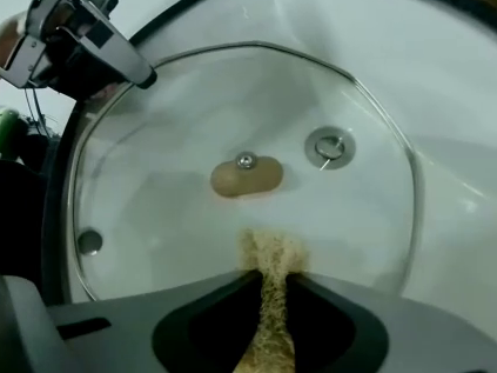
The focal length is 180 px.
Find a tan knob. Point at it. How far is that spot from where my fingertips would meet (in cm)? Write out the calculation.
Where the fingertips would meet: pixel (263, 270), depth ~ 10.7 cm
Tan knob: pixel (244, 175), depth ~ 17.5 cm
Ahead = object depth - fingertip depth = 17.5 - 10.7 = 6.8 cm
Right of the fingertips ~ -2.2 cm
Down from the fingertips ~ -6.4 cm
Total distance = sqrt(ahead**2 + right**2 + down**2) = sqrt(6.8**2 + (-2.2)**2 + (-6.4)**2) = 9.6 cm
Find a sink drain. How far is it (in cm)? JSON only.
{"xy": [330, 147], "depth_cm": 19.7}
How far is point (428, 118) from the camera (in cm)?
12.8
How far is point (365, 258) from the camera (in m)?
0.144
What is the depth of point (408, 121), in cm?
15.2
